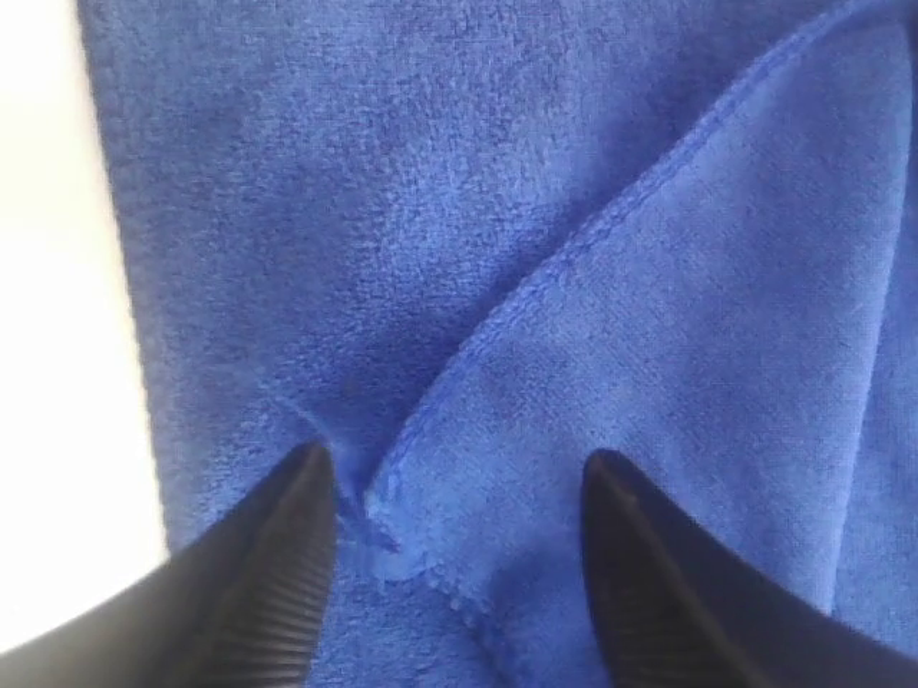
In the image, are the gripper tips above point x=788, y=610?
Yes.
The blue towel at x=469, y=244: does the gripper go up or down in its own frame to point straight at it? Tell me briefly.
It's up.
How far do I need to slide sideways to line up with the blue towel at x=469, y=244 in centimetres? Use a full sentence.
The left/right gap between the gripper fingers and the blue towel at x=469, y=244 measures 0.4 cm right.
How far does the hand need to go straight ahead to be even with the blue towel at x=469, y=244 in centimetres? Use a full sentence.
The forward offset of the blue towel at x=469, y=244 from the gripper's fingertips along the approach axis is 4.2 cm.
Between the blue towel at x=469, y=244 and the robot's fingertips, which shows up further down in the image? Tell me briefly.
The robot's fingertips are further down in the image.
